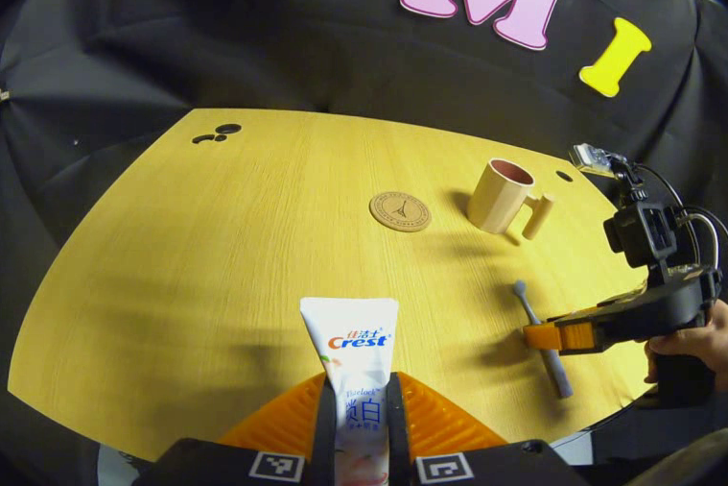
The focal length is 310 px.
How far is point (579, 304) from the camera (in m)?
0.385
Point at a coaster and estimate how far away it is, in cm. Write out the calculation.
Pixel: (400, 211)
Edge pixels: (370, 205), (431, 217)
Size in the image = sqrt((431 - 370)^2 + (217 - 205)^2) = 62 px
True size ≈ 9.6 cm
Distance = focal length * true size / size in the image = 310 * 9.6 / 62 = 48.0 cm
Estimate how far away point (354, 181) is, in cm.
49.4
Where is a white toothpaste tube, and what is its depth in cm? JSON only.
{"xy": [359, 340], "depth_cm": 11.8}
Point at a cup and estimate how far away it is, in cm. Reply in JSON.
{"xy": [502, 195], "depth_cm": 40.9}
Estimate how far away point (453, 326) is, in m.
0.323
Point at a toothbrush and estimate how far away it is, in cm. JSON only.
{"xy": [531, 311], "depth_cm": 34.8}
